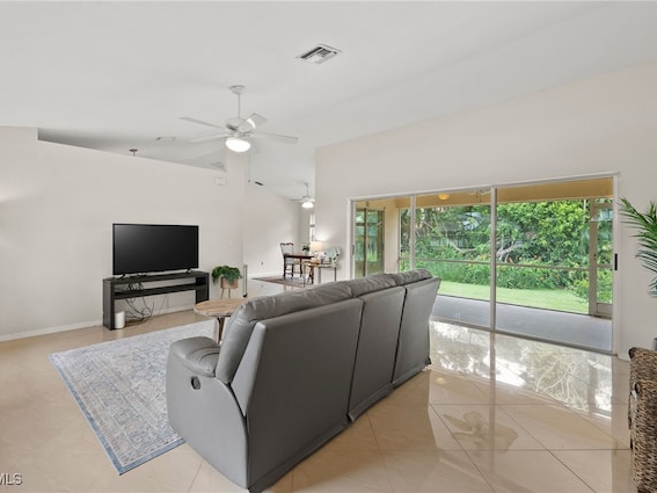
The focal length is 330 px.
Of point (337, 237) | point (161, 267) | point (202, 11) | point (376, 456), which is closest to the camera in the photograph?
point (376, 456)

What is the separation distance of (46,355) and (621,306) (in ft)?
20.7

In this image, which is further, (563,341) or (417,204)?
(417,204)

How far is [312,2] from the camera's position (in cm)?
247

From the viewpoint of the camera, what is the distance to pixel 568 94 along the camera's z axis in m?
4.12

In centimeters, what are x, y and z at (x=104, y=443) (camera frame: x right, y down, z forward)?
(-141, 124, 204)

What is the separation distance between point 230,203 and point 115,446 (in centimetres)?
494

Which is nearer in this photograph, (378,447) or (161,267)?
(378,447)

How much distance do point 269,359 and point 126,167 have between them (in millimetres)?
4775

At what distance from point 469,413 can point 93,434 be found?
2644mm

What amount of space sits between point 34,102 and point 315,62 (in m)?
3.13

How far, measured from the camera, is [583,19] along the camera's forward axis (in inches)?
117

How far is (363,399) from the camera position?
8.13 ft

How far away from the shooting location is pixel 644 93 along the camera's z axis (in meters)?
3.65

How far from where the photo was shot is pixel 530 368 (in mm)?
3526

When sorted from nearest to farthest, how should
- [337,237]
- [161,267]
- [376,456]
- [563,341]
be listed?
[376,456] → [563,341] → [161,267] → [337,237]

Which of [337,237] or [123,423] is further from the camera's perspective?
[337,237]

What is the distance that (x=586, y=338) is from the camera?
4.35 meters

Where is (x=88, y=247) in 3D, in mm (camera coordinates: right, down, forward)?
(-3462, 16, 4661)

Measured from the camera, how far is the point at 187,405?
1.96m

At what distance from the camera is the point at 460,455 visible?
2.07 meters

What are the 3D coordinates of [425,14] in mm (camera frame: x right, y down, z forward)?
(769, -1846, 2707)

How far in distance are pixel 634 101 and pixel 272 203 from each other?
9.05 meters
